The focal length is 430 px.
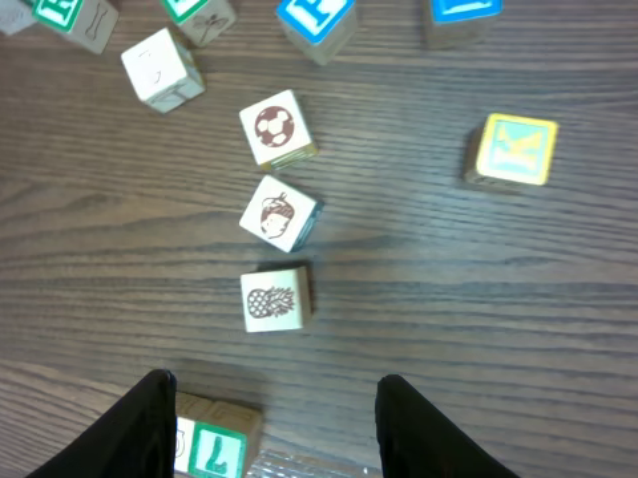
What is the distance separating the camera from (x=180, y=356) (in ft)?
0.844

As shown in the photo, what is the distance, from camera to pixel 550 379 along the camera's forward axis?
230 mm

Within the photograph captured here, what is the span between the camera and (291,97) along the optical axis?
0.218 metres

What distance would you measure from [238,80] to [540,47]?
0.165 metres

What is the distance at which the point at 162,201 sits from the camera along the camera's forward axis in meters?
0.259

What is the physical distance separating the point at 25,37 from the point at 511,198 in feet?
1.053

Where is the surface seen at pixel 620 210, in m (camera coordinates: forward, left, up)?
(0.226, -0.151, 0.014)

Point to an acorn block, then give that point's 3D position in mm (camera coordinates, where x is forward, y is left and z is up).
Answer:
[281, 214], at (218, 20, 12)

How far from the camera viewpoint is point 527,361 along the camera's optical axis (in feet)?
0.759

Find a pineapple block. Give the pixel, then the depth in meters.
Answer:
(274, 299), 0.219 meters

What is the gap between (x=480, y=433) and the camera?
0.234m

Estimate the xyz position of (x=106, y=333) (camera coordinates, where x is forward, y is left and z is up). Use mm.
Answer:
(264, 135, -60)

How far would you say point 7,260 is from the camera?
274 millimetres

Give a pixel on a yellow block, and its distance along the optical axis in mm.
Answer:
(517, 146), 203 mm

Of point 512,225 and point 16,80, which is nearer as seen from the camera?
point 512,225

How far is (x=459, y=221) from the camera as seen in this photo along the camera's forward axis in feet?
0.775

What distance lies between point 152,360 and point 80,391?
0.056 metres

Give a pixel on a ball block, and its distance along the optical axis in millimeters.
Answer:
[271, 129], 219 millimeters

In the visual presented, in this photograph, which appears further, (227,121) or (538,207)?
(227,121)

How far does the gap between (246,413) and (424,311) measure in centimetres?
11.6
